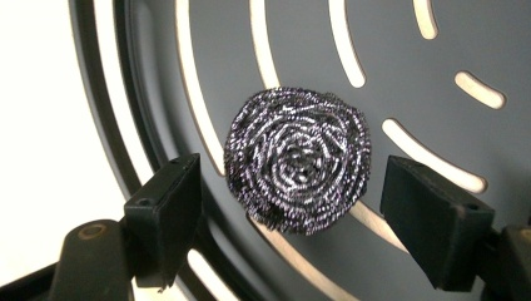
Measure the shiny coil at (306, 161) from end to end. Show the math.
Actual size ≈ 5.8 cm
Edge pixels: (224, 152), (368, 169)
Size in the image = √((368 − 224)² + (169 − 152)²) = 145 px
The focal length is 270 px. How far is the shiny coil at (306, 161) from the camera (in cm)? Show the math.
Distance from the camera = focal length × actual size ÷ size in the image = 270 × 5.8 ÷ 145 = 10.8 cm
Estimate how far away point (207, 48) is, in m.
0.143
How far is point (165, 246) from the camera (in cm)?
7.0
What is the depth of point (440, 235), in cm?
7.0
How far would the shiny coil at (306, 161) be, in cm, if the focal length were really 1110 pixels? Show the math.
Distance from the camera = focal length × actual size ÷ size in the image = 1110 × 5.8 ÷ 145 = 44.4 cm
